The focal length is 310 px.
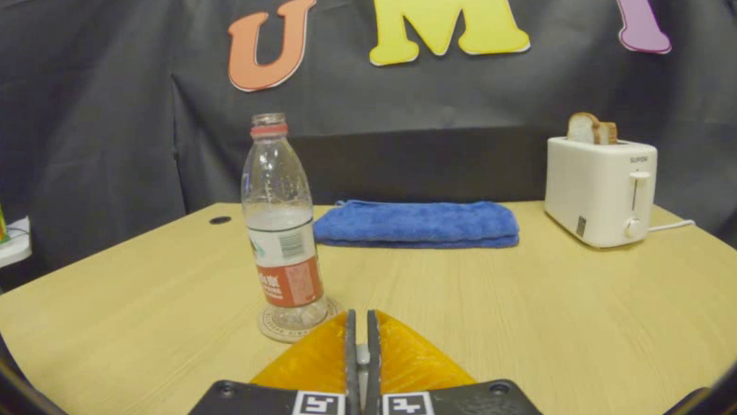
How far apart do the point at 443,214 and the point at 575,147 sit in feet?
0.869

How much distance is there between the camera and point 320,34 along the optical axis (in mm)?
636

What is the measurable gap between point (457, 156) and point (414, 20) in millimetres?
369

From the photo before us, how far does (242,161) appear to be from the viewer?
80.7 centimetres

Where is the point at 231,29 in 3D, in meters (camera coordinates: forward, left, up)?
(0.733, 0.454, 0.650)

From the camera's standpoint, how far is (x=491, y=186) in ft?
1.969

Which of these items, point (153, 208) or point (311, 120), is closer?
point (311, 120)

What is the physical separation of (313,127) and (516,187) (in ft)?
1.640

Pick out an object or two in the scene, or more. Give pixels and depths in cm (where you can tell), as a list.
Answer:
- folded blue towel (417, 223): 48.8 cm
- clear water bottle (280, 224)
- round coaster (298, 325): 26.5 cm
- white toaster (601, 189): 32.0 cm

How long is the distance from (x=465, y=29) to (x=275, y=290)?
64.1cm

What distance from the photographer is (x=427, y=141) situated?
610 mm

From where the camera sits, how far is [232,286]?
14.19 inches

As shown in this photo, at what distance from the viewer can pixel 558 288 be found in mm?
287

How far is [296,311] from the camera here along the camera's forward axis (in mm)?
258

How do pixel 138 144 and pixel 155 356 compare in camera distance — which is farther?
pixel 138 144

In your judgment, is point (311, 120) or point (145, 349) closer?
point (145, 349)

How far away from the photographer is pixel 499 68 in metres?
0.503

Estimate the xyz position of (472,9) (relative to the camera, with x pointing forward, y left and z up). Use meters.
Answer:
(0.477, -0.229, 0.474)
